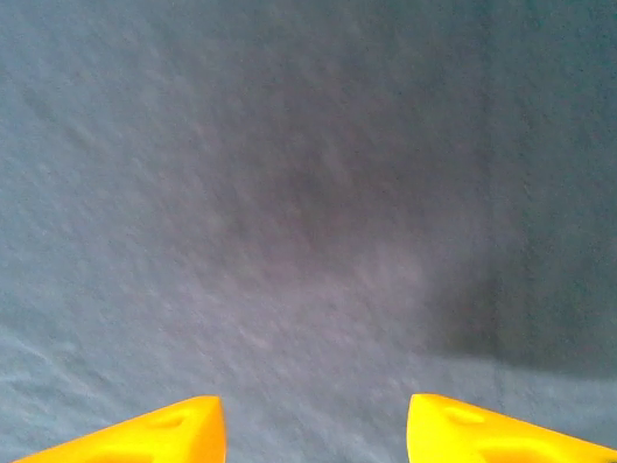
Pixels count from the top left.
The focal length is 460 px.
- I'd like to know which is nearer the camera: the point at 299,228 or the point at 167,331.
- the point at 299,228
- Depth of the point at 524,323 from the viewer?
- ~0.097 meters
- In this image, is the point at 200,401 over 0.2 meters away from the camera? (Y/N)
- N
